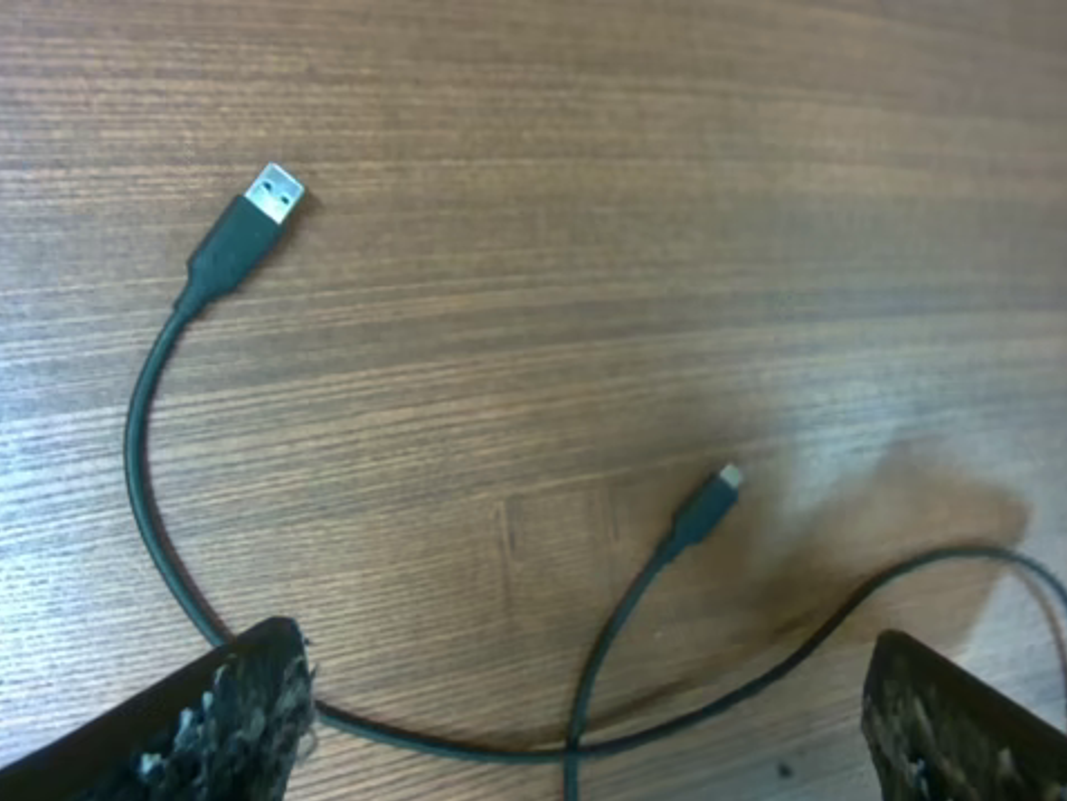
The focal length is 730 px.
Report the longest visible dimension of the USB plug at (249, 227). Report lengths in cm. Use a full sentence. -> The real-world length of the USB plug at (249, 227) comes to approximately 4.9 centimeters.
